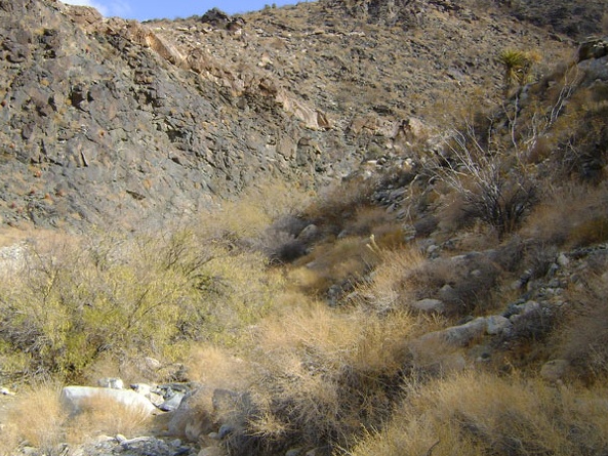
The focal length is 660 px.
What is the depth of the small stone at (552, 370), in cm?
527.3
